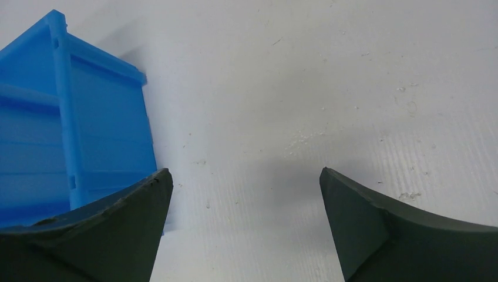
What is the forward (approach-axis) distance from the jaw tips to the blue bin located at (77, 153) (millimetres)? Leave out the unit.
52
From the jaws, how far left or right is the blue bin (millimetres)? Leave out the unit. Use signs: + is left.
150
